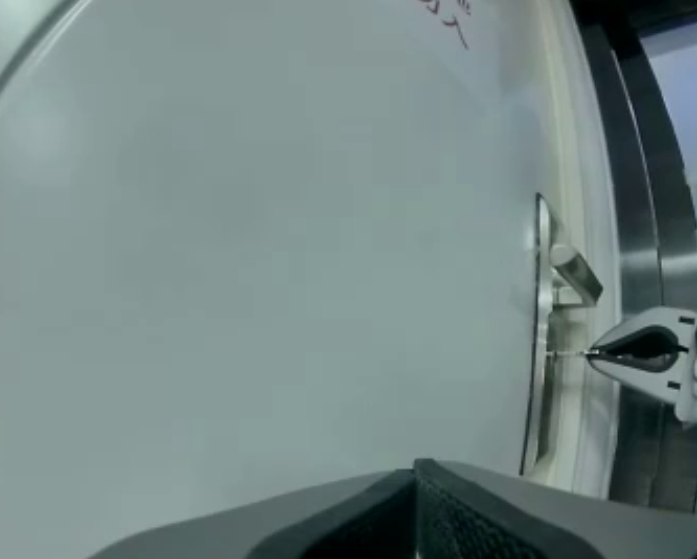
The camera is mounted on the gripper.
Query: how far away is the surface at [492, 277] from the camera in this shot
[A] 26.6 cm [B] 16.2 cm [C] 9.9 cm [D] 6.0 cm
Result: A
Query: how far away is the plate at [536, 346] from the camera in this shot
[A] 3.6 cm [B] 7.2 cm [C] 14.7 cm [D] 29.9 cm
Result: D
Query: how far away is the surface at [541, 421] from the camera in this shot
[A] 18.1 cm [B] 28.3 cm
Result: B
